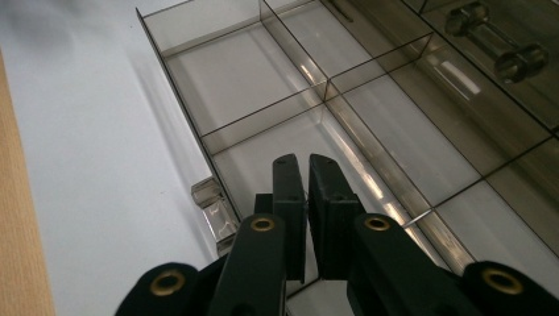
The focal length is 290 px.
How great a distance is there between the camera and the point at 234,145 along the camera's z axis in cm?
14.1

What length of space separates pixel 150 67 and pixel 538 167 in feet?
0.672

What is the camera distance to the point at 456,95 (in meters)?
0.152

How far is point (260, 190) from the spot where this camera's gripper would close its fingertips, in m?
0.026

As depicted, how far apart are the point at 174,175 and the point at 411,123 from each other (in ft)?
0.396

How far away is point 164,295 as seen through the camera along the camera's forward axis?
52 mm

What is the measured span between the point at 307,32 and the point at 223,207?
0.406 feet

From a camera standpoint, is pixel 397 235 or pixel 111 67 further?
pixel 111 67

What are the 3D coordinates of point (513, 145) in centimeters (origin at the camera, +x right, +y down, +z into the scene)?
(11.4, -0.6, 13.8)

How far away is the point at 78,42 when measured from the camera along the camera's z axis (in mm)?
173

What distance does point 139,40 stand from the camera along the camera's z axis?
17.4 cm

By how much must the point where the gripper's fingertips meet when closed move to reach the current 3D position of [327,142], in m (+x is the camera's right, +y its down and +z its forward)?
(0.015, -0.014, 0.029)

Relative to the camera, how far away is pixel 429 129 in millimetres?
145

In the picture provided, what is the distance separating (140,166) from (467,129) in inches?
6.37

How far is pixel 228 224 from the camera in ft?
0.361

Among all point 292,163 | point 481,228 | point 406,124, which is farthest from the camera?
point 406,124

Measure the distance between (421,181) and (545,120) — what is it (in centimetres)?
4.9

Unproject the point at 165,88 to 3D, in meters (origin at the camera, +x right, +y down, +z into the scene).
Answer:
(-0.062, -0.038, 0.157)

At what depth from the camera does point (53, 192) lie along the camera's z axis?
0.425 ft

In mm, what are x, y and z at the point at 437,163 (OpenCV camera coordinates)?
(76, 3, 137)

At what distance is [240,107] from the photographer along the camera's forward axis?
15.1 centimetres

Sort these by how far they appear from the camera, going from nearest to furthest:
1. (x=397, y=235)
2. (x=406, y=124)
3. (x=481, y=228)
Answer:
(x=397, y=235) < (x=481, y=228) < (x=406, y=124)

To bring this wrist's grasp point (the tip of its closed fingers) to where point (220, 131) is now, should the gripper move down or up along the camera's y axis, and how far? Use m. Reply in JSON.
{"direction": "up", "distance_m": 0.020}

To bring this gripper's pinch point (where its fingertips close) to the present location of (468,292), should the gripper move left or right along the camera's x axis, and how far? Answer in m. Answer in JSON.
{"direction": "right", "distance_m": 0.027}

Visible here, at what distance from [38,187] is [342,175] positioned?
0.137m

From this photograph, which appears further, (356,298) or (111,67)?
(111,67)

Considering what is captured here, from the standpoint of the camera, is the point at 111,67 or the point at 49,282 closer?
the point at 49,282
